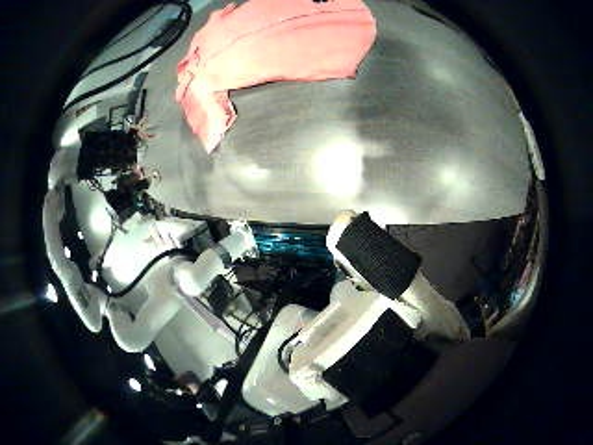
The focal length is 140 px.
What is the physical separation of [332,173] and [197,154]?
1.452 feet

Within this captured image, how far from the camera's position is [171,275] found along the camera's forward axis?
1.095 ft

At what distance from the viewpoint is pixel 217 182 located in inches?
15.74

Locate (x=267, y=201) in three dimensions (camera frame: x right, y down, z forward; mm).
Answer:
(-59, -44, 345)

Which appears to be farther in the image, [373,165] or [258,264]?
[258,264]

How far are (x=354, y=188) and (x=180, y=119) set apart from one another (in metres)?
0.640

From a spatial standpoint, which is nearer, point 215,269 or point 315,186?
point 315,186

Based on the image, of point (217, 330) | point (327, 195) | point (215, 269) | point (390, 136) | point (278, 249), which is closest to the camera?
point (390, 136)

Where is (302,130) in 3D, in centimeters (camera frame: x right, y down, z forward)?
(2.2, -16.8, 23.9)

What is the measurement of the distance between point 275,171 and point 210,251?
363 millimetres

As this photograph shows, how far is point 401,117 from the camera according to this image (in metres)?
0.156

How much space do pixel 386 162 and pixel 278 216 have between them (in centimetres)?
26.1

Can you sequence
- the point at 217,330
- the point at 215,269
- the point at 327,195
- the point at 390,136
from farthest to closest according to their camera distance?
1. the point at 217,330
2. the point at 215,269
3. the point at 327,195
4. the point at 390,136

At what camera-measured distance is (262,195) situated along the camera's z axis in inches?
13.62

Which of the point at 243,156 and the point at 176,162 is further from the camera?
the point at 176,162

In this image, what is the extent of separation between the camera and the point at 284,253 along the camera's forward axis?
52.8cm

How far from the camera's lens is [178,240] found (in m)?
1.431

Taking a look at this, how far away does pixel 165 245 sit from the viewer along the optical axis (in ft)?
7.411

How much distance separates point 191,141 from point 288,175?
39.3 centimetres

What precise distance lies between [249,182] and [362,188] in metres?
0.265

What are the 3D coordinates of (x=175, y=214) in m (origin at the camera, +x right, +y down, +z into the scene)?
(-2.469, -0.102, 2.423)

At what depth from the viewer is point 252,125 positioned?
0.273 m

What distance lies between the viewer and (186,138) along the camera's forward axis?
1.271 feet
